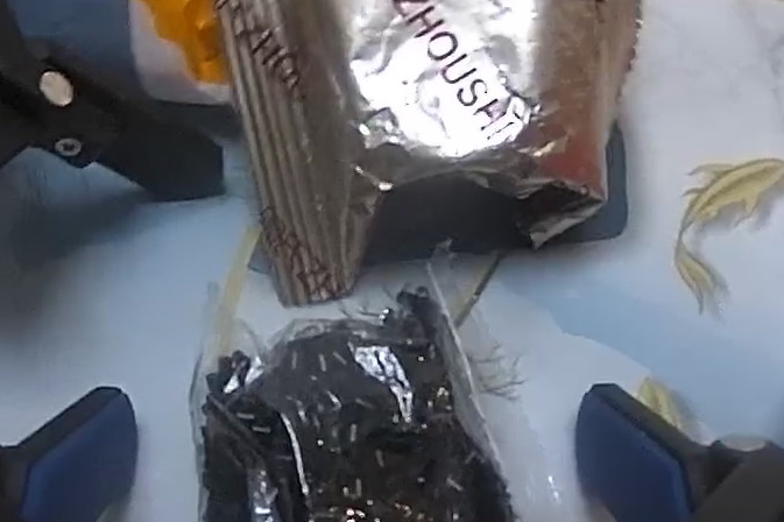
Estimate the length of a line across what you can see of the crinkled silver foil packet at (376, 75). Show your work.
True size ≈ 7.9 cm
Edge pixels: (232, 80), (627, 69)
Size in pixels = √((627 - 232)² + (80 - 69)²) = 395 px
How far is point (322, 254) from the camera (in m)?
0.17
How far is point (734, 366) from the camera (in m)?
0.17
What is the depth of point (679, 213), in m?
0.19
